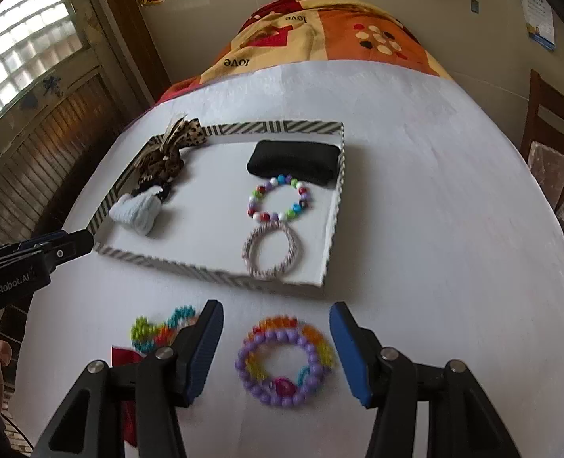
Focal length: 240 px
**Question:** I need to know which is nearer the camera, the spot at [422, 317] or the white cloth at pixel [424, 210].
**Answer:** The spot at [422, 317]

**Question:** Depth of the striped-rim tray at pixel [222, 278] from the viewer?
**Answer:** 20.6 centimetres

**Question:** In this image, which is closer: the spot at [475, 216] or the spot at [423, 381]?
**Answer:** The spot at [423, 381]

**Question:** What is the distance between the camera and the spot at [354, 225]?
**Answer:** 24.1 centimetres

